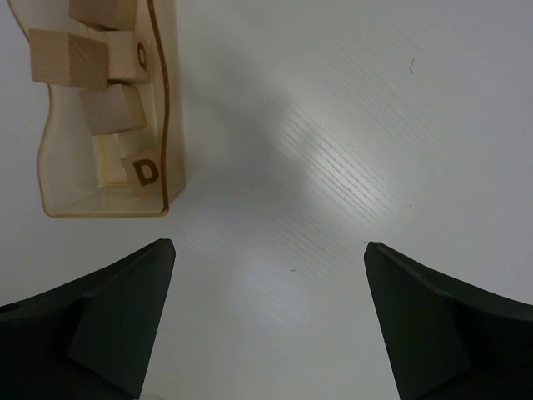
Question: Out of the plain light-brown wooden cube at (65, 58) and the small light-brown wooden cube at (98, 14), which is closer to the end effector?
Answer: The plain light-brown wooden cube

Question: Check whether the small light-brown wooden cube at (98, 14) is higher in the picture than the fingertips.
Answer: Yes

